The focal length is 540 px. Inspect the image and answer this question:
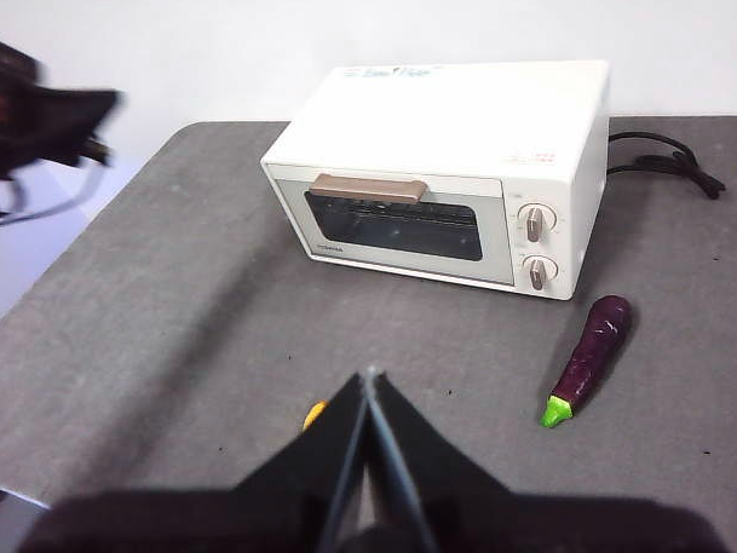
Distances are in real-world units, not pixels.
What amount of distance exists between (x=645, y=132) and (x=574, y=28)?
0.19 meters

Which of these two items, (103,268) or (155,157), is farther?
(155,157)

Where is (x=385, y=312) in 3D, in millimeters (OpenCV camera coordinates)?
(22, 47, 709)

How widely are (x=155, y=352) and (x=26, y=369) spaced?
0.21 meters

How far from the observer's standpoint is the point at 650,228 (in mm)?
693

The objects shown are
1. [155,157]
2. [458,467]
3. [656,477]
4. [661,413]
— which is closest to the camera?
[458,467]

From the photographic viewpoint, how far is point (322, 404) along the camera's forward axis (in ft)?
2.02

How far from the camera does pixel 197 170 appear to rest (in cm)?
106.0

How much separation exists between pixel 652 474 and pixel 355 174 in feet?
1.37

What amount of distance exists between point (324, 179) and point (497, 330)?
0.27 metres

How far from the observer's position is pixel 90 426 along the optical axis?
70.7cm

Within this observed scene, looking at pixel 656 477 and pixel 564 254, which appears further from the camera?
pixel 564 254

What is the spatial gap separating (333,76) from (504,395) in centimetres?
46.7

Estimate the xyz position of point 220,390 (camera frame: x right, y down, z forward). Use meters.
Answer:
(-0.188, 0.145, 0.695)

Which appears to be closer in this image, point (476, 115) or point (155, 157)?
point (476, 115)

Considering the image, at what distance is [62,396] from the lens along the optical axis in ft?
2.48

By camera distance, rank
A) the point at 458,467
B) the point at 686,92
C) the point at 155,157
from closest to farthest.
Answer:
1. the point at 458,467
2. the point at 686,92
3. the point at 155,157

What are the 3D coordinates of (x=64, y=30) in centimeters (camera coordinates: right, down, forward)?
(-62.0, -50.3, 112.6)

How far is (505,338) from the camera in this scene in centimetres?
63.9

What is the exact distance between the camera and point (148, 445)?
2.188 ft

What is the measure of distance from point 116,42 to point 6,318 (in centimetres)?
58.1

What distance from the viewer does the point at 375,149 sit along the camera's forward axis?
0.60m

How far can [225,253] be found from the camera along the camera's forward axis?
87.1cm
